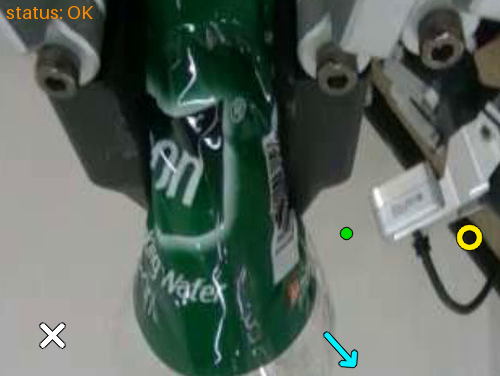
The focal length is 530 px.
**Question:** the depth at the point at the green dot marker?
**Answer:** 0.825 m

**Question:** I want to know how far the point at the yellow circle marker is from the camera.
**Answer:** 1.040 m

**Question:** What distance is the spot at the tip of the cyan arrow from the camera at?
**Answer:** 0.783 m

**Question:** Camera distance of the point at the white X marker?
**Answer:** 0.530 m

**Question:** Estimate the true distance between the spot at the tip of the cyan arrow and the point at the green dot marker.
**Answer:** 0.150 m

